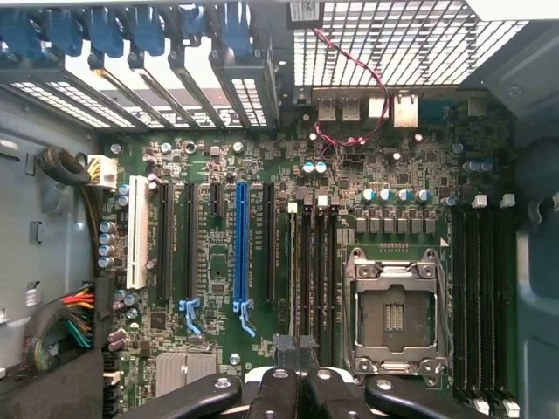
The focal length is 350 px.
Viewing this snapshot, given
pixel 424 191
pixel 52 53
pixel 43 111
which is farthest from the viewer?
pixel 424 191

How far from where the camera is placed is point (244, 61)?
16.5cm

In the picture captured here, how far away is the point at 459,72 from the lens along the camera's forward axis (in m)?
0.215

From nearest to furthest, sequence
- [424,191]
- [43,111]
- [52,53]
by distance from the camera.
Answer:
[52,53]
[43,111]
[424,191]

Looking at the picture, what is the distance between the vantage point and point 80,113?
23.4 centimetres

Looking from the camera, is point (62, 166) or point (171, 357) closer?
point (62, 166)

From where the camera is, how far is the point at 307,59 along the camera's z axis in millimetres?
200

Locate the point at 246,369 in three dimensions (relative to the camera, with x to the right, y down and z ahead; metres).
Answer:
(-0.025, 0.121, 0.266)

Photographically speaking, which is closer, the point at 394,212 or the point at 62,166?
the point at 62,166

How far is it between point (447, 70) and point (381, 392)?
20.0cm

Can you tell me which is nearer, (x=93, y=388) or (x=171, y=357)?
(x=93, y=388)

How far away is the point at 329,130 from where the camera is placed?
26.9cm

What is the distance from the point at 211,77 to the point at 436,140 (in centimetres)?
18.1

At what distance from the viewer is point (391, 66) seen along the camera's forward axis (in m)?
0.207

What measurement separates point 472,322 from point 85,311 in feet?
0.937

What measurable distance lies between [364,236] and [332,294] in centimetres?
5.1

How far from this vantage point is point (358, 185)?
0.882 ft

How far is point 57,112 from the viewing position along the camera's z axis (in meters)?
0.230

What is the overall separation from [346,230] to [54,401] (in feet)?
0.716

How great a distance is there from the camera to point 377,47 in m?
0.184

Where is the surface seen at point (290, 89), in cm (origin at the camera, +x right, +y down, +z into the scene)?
(0.8, -8.8, 24.3)

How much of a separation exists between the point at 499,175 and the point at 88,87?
0.953 feet

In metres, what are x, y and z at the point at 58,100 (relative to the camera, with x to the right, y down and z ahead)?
(-0.138, -0.070, 0.212)
